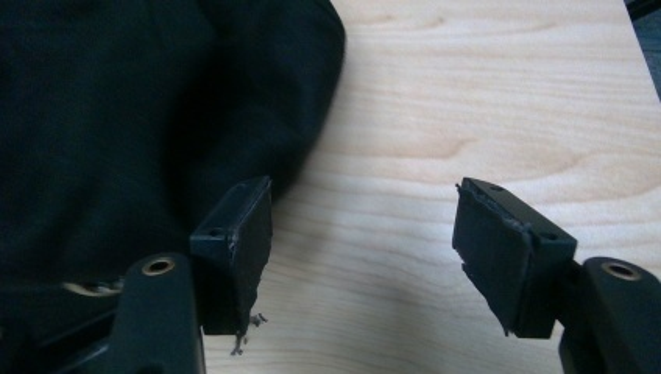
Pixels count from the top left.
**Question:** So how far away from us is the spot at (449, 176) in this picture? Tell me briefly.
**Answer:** It's about 160 millimetres away.

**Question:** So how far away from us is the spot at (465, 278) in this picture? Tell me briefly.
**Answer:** It's about 136 millimetres away.

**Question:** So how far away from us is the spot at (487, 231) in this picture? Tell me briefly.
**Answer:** It's about 84 millimetres away.

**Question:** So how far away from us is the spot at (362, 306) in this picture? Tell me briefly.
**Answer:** It's about 134 millimetres away.

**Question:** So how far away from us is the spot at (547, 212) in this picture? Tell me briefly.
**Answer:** It's about 147 millimetres away.

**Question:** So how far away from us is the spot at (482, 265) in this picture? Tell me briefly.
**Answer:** It's about 86 millimetres away.

